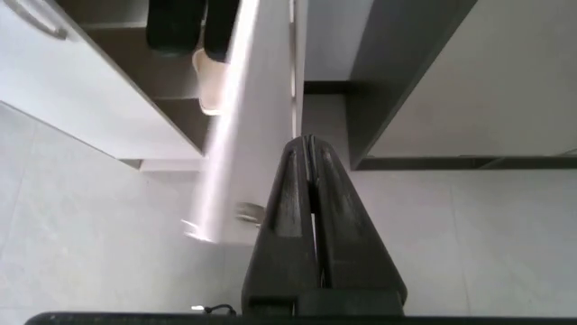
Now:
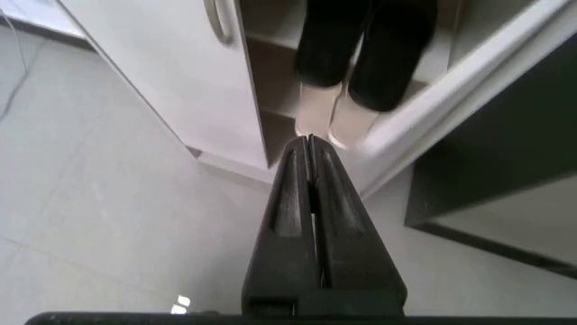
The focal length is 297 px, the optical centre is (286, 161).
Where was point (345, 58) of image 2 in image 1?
[193, 22]
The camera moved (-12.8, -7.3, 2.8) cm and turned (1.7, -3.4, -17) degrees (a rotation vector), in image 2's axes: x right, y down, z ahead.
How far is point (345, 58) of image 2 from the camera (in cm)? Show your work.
Match in image 1: (193, 22)
Lens distortion: small
With the camera's turn undone = (193, 22) rotated by (-1.7, 3.4, 17) degrees = (255, 16)
Disparity in x = 255 - 345 = -90 px
Pixels from centre = 255 - 286 = -31 px
Depth = (focal length × move right - pixels from centre × move ahead) / disparity = (297 × (-12.8) - (-31) × 2.8) / (-90) = (-3801.6 - (-86.8)) / (-90) = -3714.8 / (-90) = 41.3 cm
